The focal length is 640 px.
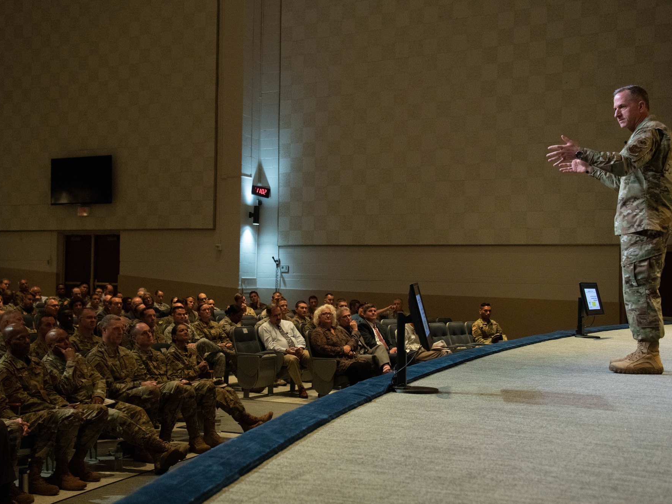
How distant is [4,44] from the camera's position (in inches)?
643

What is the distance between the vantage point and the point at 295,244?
13.7 metres

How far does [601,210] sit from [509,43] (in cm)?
359

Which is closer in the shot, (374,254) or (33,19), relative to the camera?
(374,254)

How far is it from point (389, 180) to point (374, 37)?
2975mm

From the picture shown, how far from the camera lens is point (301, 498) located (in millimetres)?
1730

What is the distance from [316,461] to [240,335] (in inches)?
225

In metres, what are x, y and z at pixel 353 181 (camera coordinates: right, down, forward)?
(0.35, -1.46, 13.23)

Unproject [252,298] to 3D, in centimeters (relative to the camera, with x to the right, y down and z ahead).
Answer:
(-161, 88, 1221)

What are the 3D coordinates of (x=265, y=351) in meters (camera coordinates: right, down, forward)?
(-0.83, 1.18, 7.51)

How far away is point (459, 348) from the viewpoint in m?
7.56

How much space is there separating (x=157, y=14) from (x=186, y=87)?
1.96m

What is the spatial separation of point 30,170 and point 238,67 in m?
6.31

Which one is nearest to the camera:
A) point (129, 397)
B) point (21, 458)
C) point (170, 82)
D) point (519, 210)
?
point (21, 458)

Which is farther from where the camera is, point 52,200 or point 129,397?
point 52,200

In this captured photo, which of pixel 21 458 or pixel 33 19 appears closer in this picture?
pixel 21 458

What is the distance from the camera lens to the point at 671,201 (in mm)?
3405

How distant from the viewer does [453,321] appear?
12009 mm

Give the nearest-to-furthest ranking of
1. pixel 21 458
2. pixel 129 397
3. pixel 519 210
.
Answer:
1. pixel 21 458
2. pixel 129 397
3. pixel 519 210

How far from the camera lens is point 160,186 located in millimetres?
14518

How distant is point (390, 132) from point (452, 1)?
2.79 metres

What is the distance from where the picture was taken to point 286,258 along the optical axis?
1385cm

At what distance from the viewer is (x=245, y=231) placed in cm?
1376
